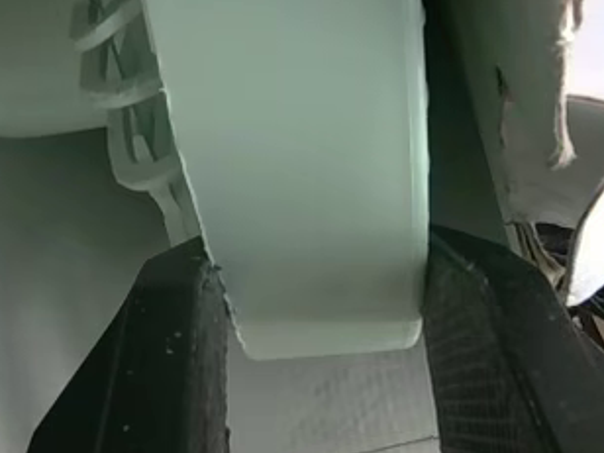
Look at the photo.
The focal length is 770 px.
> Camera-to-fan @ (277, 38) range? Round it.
3 inches
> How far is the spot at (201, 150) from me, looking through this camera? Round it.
3 inches
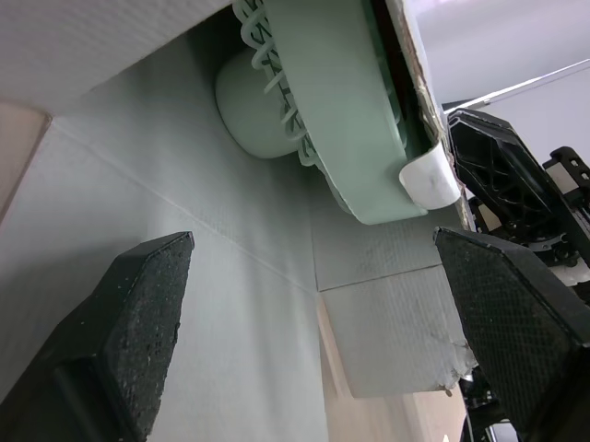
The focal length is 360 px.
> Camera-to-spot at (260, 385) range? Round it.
5 inches
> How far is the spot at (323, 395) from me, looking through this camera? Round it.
7 inches
